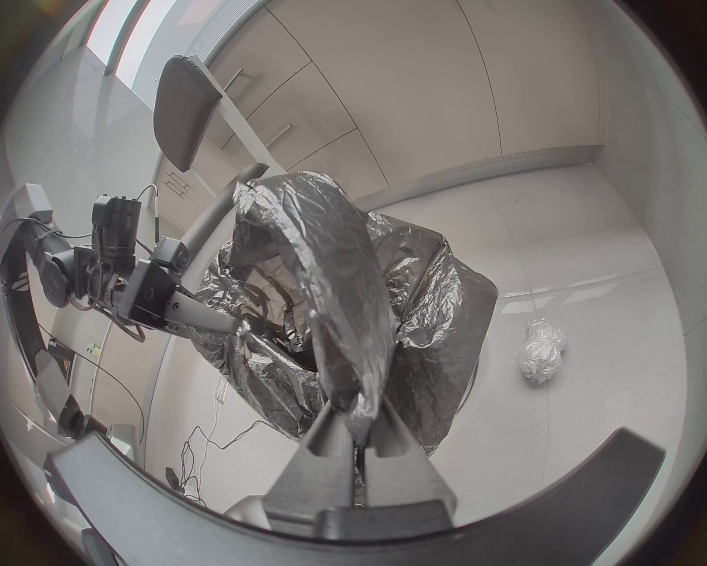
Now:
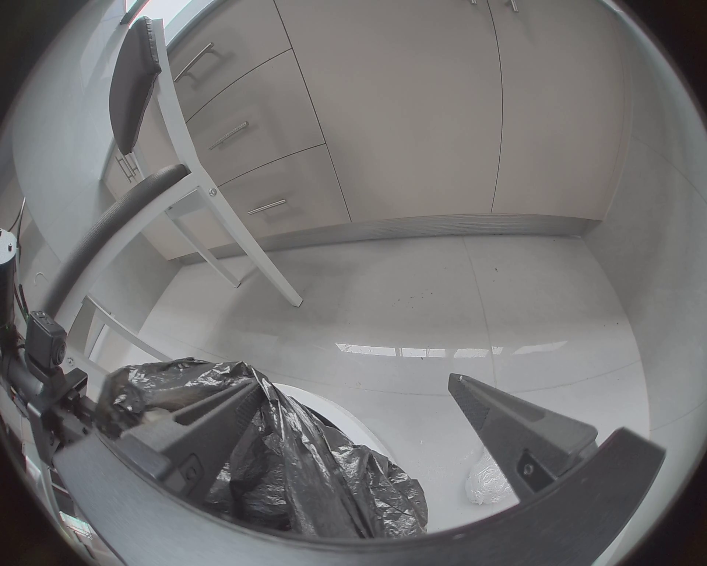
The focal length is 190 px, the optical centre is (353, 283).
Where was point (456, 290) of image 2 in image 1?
[486, 223]
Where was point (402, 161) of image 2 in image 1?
[420, 129]
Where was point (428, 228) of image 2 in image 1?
[454, 178]
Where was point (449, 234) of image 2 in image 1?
[472, 181]
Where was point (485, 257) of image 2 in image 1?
[507, 193]
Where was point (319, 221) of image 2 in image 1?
[362, 191]
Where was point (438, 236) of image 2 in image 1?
[463, 184]
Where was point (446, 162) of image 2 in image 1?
[454, 122]
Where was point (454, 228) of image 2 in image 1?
[475, 174]
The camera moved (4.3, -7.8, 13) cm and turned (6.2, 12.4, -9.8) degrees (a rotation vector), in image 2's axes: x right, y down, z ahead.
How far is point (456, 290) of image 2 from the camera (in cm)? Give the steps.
Same point in image 1: (486, 223)
Lens distortion: too large to triangulate
Depth ~ 43.0 cm
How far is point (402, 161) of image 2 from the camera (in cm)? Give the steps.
Same point in image 1: (420, 129)
Lens distortion: too large to triangulate
Depth ~ 37.1 cm
